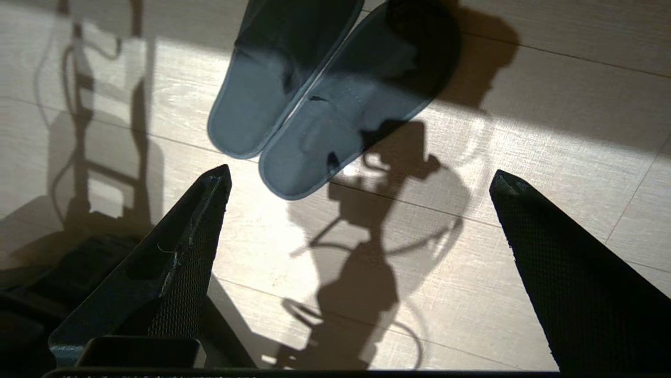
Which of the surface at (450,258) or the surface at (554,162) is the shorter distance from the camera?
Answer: the surface at (554,162)
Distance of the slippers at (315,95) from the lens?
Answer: 38.2 centimetres
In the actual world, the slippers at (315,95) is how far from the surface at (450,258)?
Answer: 26.5 centimetres
